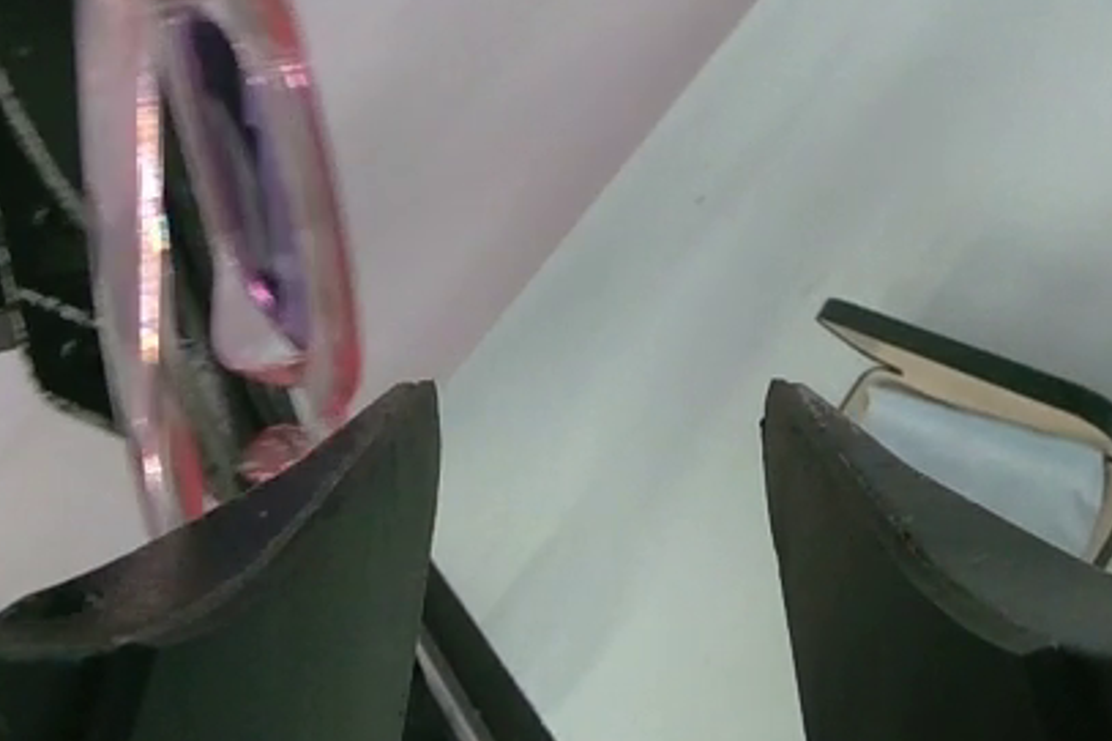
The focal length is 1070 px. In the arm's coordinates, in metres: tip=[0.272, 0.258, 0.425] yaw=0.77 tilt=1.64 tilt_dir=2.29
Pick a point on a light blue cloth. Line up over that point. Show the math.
Light blue cloth: at (1042, 479)
Going straight down, the gripper lands at: (599, 402)
Offset right in the picture ≈ -0.016 m, after correcting for the viewing angle (in raw pixels, the point is right of the landing spot)
Offset up in the picture ≈ 0.196 m, after correcting for the viewing angle (in raw pixels, the point is below the landing spot)
Picture right, in the arm's axes = (cos(yaw), sin(yaw)) = (cos(0.77), sin(0.77)) = (0.718, 0.696)
Picture up, in the arm's axes = (-sin(yaw), cos(yaw)) = (-0.696, 0.718)
Move = offset right × picture right + offset up × picture up = -0.016 × (0.718, 0.696) + 0.196 × (-0.696, 0.718) = (-0.148, 0.130) m
Target = tip + move = (0.272, 0.258) + (-0.148, 0.130) = (0.124, 0.388) m
Length of the move = √((-0.148)² + 0.130²) = 0.197 m
Lined up to begin with (within 0.02 m)? 0.197 ≥ 0.02, so no
